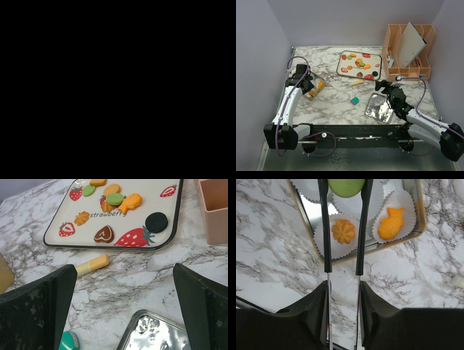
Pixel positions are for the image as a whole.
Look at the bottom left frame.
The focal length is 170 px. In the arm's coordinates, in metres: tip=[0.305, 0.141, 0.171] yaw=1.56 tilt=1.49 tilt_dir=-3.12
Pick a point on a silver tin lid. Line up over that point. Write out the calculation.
Silver tin lid: pixel (159, 333)
Going straight down, the gripper lands at: (165, 311)
Gap right in the picture: about -0.013 m
Gap up in the picture: about -0.030 m
Picture right, in the arm's axes = (cos(yaw), sin(yaw)) = (cos(1.56), sin(1.56)) = (0.011, 1.000)
Picture up, in the arm's axes = (-sin(yaw), cos(yaw)) = (-1.000, 0.011)
Move = gap right * picture right + gap up * picture up = -0.013 * (0.011, 1.000) + (-0.030) * (-1.000, 0.011) = (0.030, -0.013) m
Target = tip + move = (0.305, 0.141) + (0.030, -0.013) = (0.335, 0.128) m
Distance to move = sqrt(0.030^2 + (-0.013)^2) = 0.033 m
Lined up to begin with (within 0.02 m)? 0.033 >= 0.02, so no
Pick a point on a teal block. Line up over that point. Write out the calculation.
Teal block: pixel (69, 341)
Going straight down, the gripper lands at: (165, 311)
Gap right in the picture: about -0.162 m
Gap up in the picture: about -0.037 m
Picture right, in the arm's axes = (cos(yaw), sin(yaw)) = (cos(1.56), sin(1.56)) = (0.011, 1.000)
Picture up, in the arm's axes = (-sin(yaw), cos(yaw)) = (-1.000, 0.011)
Move = gap right * picture right + gap up * picture up = -0.162 * (0.011, 1.000) + (-0.037) * (-1.000, 0.011) = (0.035, -0.162) m
Target = tip + move = (0.305, 0.141) + (0.035, -0.162) = (0.340, -0.021) m
Distance to move = sqrt(0.035^2 + (-0.162)^2) = 0.166 m
Lined up to begin with (within 0.02 m)? 0.166 >= 0.02, so no
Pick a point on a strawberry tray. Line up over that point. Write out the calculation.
Strawberry tray: pixel (156, 181)
Going straight down, the gripper lands at: (165, 311)
Gap right in the picture: about 0.021 m, after correcting for the viewing angle (in raw pixels, the point is left of the landing spot)
Gap up in the picture: about 0.302 m
Picture right, in the arm's axes = (cos(yaw), sin(yaw)) = (cos(1.56), sin(1.56)) = (0.011, 1.000)
Picture up, in the arm's axes = (-sin(yaw), cos(yaw)) = (-1.000, 0.011)
Move = gap right * picture right + gap up * picture up = 0.021 * (0.011, 1.000) + 0.302 * (-1.000, 0.011) = (-0.302, 0.024) m
Target = tip + move = (0.305, 0.141) + (-0.302, 0.024) = (0.003, 0.165) m
Distance to move = sqrt((-0.302)^2 + 0.024^2) = 0.303 m
Lined up to begin with (within 0.02 m)? 0.303 >= 0.02, so no
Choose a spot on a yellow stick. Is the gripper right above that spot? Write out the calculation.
Yellow stick: pixel (92, 264)
Going straight down, the gripper lands at: (165, 311)
Gap right in the picture: about -0.133 m
Gap up in the picture: about 0.101 m
Picture right, in the arm's axes = (cos(yaw), sin(yaw)) = (cos(1.56), sin(1.56)) = (0.011, 1.000)
Picture up, in the arm's axes = (-sin(yaw), cos(yaw)) = (-1.000, 0.011)
Move = gap right * picture right + gap up * picture up = -0.133 * (0.011, 1.000) + 0.101 * (-1.000, 0.011) = (-0.102, -0.132) m
Target = tip + move = (0.305, 0.141) + (-0.102, -0.132) = (0.203, 0.009) m
Distance to move = sqrt((-0.102)^2 + (-0.132)^2) = 0.167 m
Lined up (within 0.02 m)? 0.167 >= 0.02, so no
